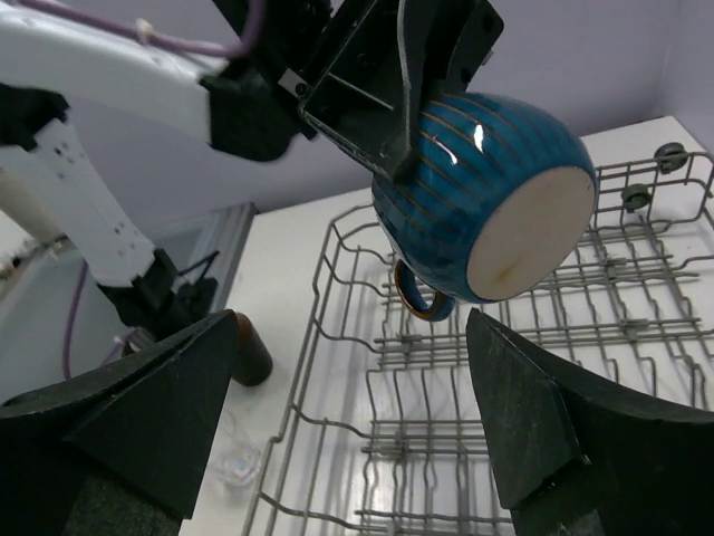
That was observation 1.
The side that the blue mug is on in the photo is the right.
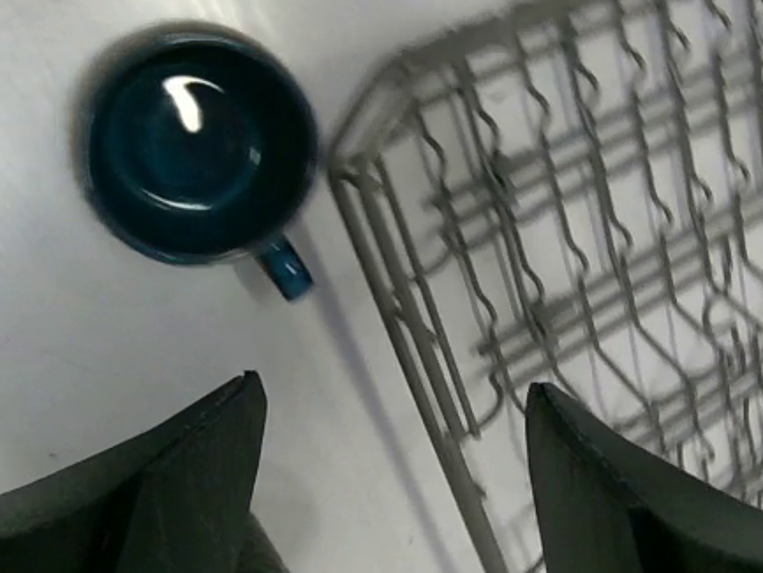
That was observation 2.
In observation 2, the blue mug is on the left.
